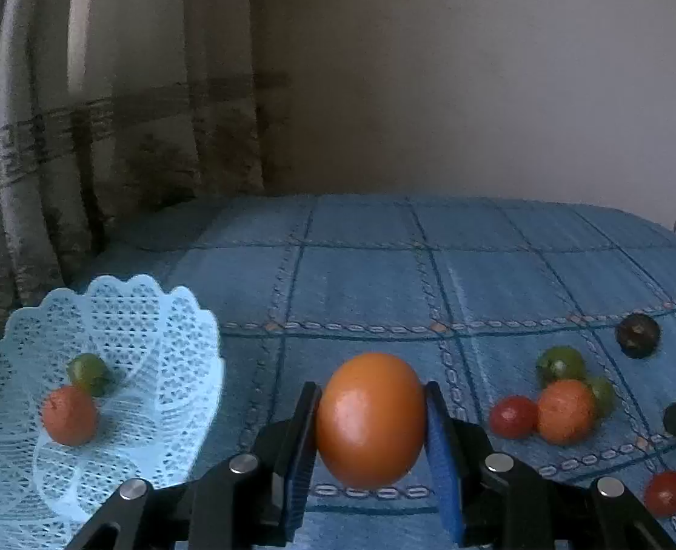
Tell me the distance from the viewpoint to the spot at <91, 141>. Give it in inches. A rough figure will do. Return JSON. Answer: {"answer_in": 14}
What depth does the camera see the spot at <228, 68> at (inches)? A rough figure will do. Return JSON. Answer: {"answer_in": 25}
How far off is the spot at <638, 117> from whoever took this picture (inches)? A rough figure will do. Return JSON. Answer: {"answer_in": 36}
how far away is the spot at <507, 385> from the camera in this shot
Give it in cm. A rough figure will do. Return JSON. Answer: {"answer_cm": 22}
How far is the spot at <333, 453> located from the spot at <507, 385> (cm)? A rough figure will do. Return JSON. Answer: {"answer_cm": 17}
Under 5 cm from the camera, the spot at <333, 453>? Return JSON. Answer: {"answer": false}
